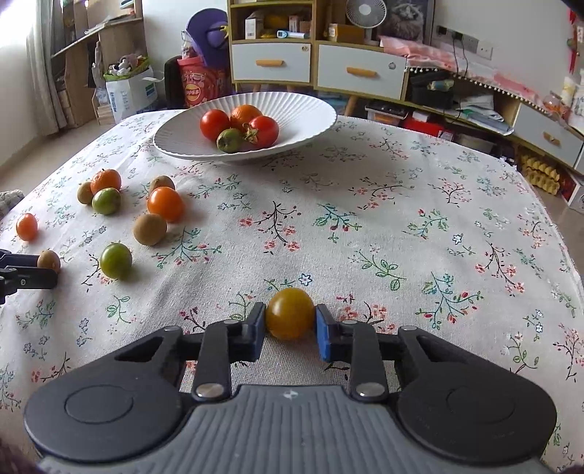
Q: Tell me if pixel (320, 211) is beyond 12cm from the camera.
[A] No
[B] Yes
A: B
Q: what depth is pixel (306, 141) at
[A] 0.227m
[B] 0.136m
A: A
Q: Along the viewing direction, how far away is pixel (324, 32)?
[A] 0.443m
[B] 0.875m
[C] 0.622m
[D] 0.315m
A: B
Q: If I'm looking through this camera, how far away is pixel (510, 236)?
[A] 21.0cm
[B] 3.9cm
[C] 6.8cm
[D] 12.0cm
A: A
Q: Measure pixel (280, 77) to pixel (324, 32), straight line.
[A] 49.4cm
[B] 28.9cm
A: B
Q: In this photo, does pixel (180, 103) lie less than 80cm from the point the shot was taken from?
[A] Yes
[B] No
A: B
